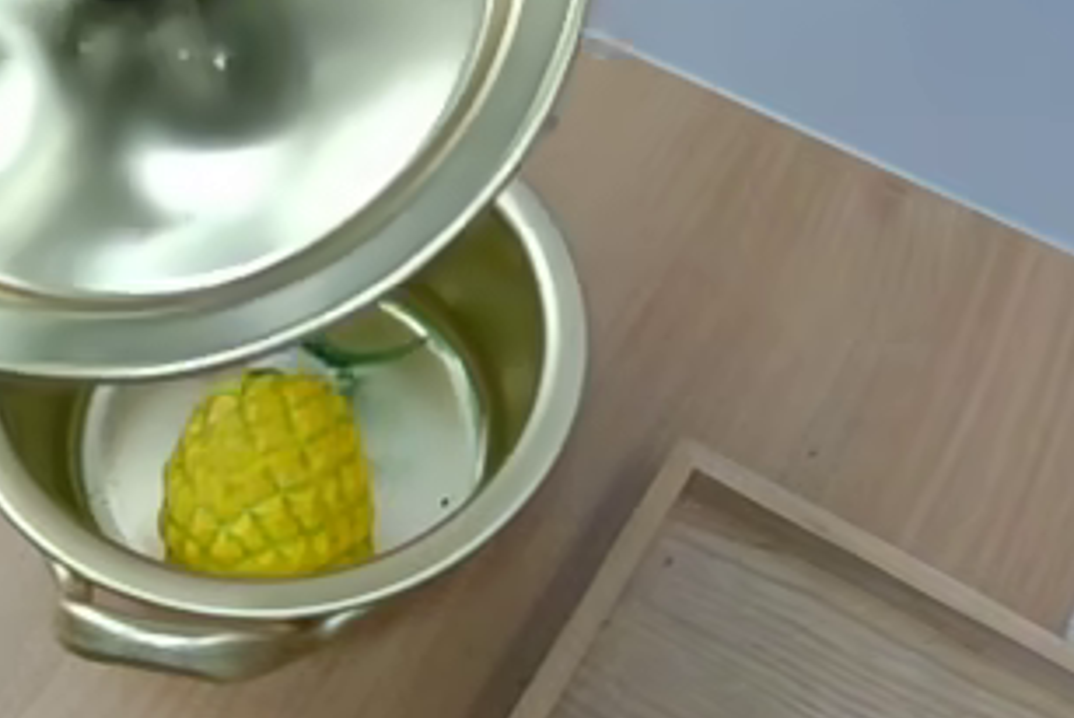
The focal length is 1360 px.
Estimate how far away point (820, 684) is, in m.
0.376
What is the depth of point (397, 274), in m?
0.236
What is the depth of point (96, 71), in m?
0.255
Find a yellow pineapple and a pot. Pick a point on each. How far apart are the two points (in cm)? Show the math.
Yellow pineapple: at (264, 488), depth ≈ 34.4 cm
Pot: at (467, 415), depth ≈ 41.9 cm
Difference in the image plane ≈ 5.8 cm
Depth difference = 41.9 - 34.4 = 7.5 cm
Total distance = √(difference in the image plane² + depth difference²) = √(5.8² + 7.5²) = 9.5 cm
